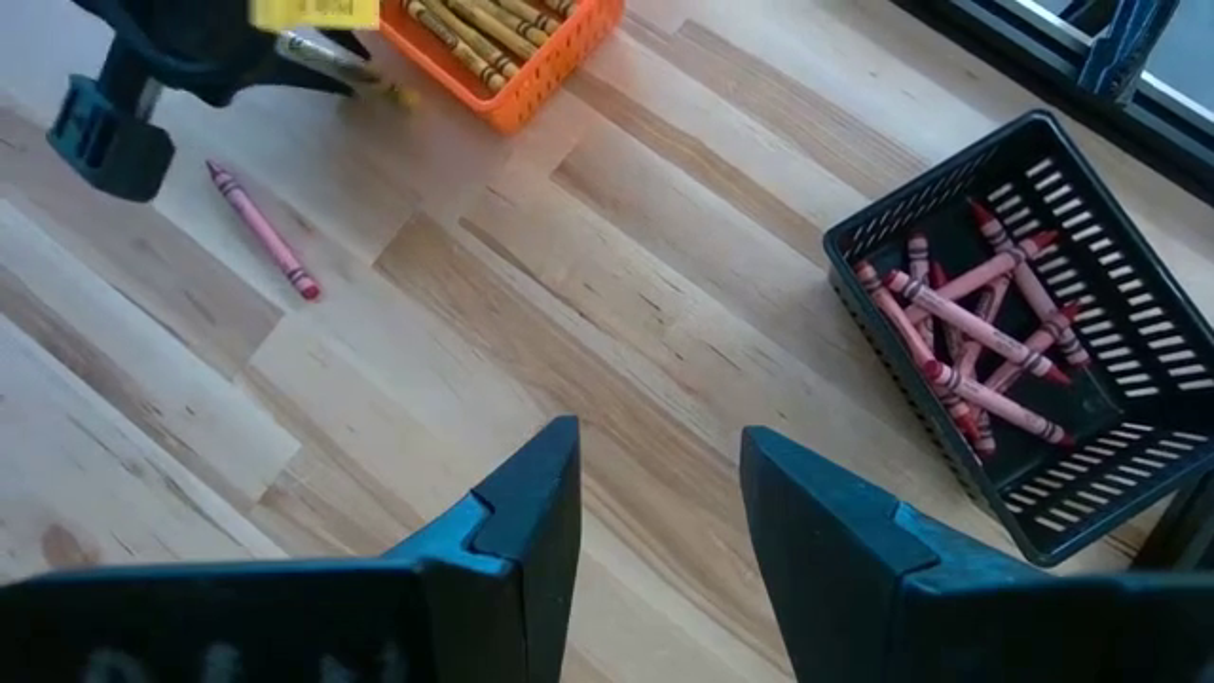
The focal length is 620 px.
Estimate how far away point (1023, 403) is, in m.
0.286
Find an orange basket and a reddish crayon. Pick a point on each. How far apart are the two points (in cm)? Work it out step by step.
Orange basket: at (507, 107), depth ≈ 26.8 cm
Reddish crayon: at (900, 283), depth ≈ 27.6 cm
Offset across the image ≈ 19.1 cm
Depth offset = 27.6 - 26.8 = 0.8 cm
Total distance = √(offset across the image² + depth offset²) = √(19.1² + 0.8²) = 19.1 cm
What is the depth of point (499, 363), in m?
0.301
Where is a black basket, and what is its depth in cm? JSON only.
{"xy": [1059, 492], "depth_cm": 26.4}
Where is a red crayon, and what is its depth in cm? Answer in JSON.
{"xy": [234, 192], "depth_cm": 31.1}
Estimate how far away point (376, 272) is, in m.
0.309
